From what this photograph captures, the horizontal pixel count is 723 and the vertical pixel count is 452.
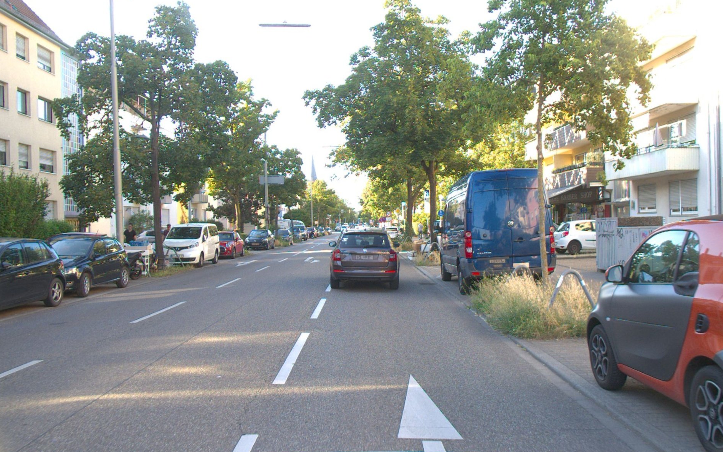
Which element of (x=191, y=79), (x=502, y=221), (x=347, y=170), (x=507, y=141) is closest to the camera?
(x=502, y=221)

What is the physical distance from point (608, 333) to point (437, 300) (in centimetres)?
755

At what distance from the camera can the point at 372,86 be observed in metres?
26.6

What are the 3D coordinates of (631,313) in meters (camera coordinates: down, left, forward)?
(0.70, -2.27, 5.20)

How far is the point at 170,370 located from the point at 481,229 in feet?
26.7

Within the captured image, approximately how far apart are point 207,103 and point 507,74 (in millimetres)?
17099

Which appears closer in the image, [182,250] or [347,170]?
[182,250]

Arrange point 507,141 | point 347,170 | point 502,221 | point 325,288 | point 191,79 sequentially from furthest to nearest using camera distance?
point 507,141, point 347,170, point 191,79, point 325,288, point 502,221

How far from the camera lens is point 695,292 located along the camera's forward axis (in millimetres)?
4365

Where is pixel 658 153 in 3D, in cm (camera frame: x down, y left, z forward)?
(-305, -1302, 2706)

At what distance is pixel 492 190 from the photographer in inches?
521

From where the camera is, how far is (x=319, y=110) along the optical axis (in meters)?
26.4

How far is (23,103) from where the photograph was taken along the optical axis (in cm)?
3371

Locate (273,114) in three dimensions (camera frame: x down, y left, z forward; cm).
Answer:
(-678, 563, 3963)

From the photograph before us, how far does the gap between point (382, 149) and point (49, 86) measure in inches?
878

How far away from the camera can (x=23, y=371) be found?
708 centimetres

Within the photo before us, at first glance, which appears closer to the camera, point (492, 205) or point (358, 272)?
point (492, 205)

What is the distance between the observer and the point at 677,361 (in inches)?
181

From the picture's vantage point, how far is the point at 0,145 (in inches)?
1226

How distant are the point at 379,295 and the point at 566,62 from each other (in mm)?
6837

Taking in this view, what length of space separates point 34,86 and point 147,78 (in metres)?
17.8

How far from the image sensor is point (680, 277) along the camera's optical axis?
4.67 meters

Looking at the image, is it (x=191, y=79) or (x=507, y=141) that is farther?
(x=507, y=141)
